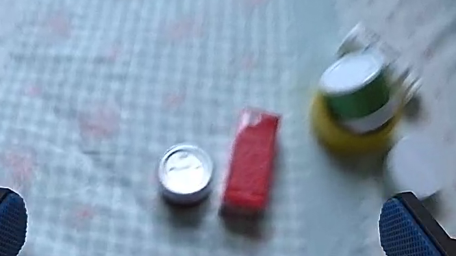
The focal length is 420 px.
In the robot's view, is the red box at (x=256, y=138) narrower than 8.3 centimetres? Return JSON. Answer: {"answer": true}
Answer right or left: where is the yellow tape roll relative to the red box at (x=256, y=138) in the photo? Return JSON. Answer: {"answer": "right"}
